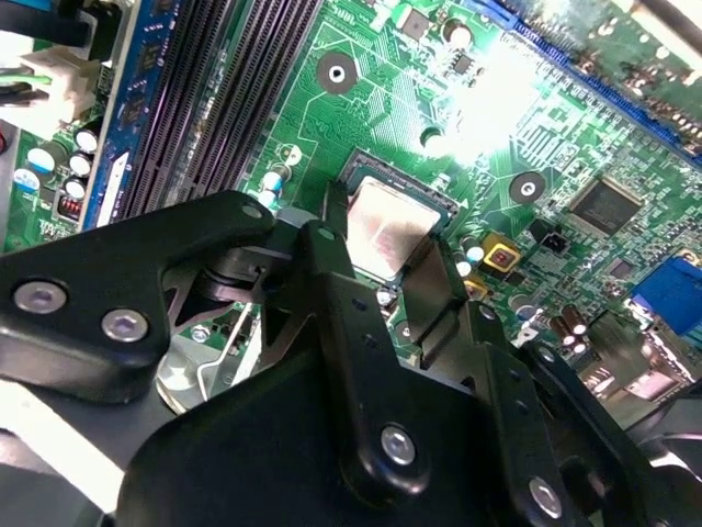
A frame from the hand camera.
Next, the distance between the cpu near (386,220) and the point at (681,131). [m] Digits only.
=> 0.086
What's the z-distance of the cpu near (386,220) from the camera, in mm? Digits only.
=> 151
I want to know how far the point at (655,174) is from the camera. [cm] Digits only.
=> 14.7
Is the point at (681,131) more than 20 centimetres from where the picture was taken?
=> no
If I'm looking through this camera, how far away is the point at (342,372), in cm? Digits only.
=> 7.2
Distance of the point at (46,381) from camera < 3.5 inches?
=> yes
